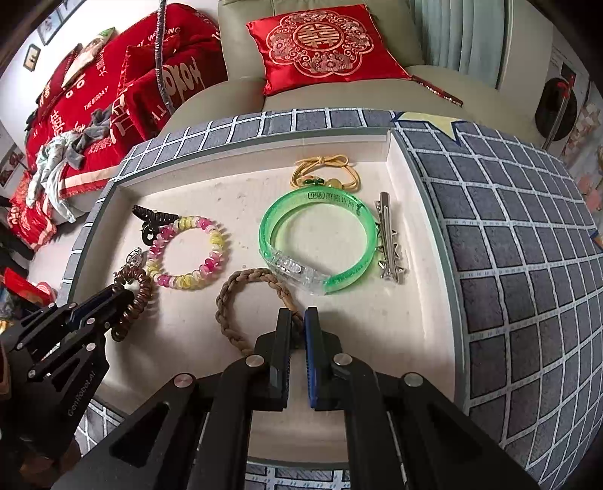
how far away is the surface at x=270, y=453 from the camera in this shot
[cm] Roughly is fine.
10 cm

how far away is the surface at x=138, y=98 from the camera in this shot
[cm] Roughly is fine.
45 cm

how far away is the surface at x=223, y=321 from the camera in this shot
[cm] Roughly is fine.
13 cm

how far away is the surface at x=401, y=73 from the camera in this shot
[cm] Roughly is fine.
44 cm

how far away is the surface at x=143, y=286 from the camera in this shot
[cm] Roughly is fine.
15 cm

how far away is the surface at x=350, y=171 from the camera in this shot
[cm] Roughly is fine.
18 cm

